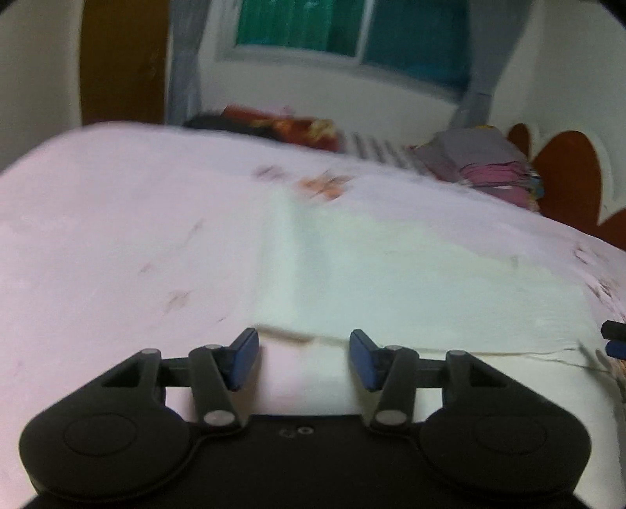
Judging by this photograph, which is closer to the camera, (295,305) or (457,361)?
(457,361)

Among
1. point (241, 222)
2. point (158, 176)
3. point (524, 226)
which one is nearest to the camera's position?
point (241, 222)

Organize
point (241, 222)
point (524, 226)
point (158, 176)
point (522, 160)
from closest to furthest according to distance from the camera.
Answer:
1. point (241, 222)
2. point (158, 176)
3. point (524, 226)
4. point (522, 160)

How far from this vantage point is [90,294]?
172 millimetres

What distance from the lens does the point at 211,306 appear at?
189mm

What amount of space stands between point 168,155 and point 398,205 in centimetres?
32.9

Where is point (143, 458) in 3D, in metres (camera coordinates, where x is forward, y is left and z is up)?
(0.042, 0.033, -0.038)

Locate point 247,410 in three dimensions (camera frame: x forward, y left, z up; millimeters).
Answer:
(140, 32, -77)

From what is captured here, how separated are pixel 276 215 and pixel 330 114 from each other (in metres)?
1.658

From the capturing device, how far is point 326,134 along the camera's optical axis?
3.691 feet

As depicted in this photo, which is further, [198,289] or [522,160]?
[522,160]

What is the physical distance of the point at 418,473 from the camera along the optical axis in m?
0.043

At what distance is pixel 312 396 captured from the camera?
0.153 m

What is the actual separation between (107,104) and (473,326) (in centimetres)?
237.8

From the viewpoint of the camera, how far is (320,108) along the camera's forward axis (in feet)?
5.353

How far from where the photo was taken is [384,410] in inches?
2.51

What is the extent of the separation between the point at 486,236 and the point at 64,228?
20.08 inches

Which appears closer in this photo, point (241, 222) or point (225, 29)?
point (241, 222)

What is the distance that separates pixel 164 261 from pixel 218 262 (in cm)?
4.5

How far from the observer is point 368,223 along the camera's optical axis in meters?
0.302

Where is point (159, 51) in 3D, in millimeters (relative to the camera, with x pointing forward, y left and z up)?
(1300, 946, 1391)

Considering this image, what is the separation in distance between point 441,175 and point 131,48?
2124mm

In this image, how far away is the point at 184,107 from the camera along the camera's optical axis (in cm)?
147.8
